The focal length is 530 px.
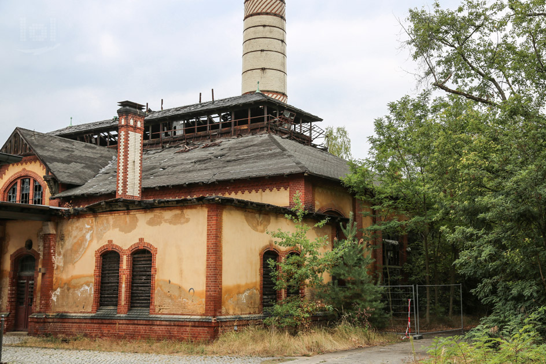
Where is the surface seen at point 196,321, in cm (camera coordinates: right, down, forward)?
(-200, 366, 1390)

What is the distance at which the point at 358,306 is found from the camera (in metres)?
15.3

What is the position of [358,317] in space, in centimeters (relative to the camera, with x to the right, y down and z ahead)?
(248, 394, 1540)

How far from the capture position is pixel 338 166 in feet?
76.6

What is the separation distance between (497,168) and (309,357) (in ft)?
20.1

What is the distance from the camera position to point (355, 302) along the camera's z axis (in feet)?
50.7

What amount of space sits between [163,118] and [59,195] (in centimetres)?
955

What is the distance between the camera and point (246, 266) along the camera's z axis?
50.0 ft

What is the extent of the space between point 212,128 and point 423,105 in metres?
13.3

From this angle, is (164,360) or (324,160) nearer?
(164,360)

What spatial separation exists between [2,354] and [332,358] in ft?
27.1

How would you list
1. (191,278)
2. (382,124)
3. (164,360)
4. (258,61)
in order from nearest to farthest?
1. (164,360)
2. (191,278)
3. (382,124)
4. (258,61)

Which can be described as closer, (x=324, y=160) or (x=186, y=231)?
(x=186, y=231)

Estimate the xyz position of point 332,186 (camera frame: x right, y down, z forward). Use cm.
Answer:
(234, 18, 2069)

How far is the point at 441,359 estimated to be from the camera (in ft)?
29.4

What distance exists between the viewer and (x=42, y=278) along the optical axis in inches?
683

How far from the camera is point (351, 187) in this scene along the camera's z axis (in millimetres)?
20969

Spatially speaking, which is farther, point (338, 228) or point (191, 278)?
point (338, 228)

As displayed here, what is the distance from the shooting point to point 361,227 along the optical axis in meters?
21.7

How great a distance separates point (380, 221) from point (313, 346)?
400 inches

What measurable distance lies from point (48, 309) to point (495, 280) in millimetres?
13297

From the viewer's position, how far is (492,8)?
19.0 metres

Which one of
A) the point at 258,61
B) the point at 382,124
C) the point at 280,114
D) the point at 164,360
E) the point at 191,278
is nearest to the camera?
the point at 164,360
